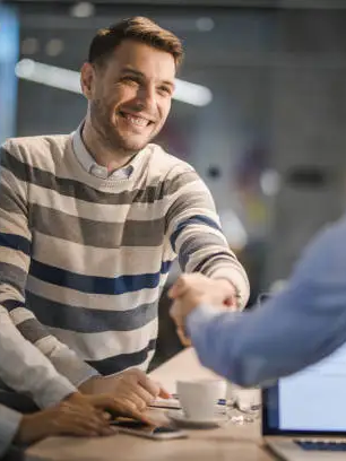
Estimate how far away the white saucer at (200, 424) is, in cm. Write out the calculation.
Endpoints: (167, 411), (224, 422)
True span: about 11.3 cm
Apparent span = sqrt((224 - 167)^2 + (422 - 411)^2) = 58 px
Focal length: about 950 px
Distance = focal length * true span / apparent span = 950 * 11.3 / 58 = 185.1 cm
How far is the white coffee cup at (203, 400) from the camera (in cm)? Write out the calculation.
Endpoints: (176, 391), (225, 391)
True span: about 9.5 cm
Apparent span = 225 - 176 = 49 px
Distance = focal length * true span / apparent span = 950 * 9.5 / 49 = 184.2 cm
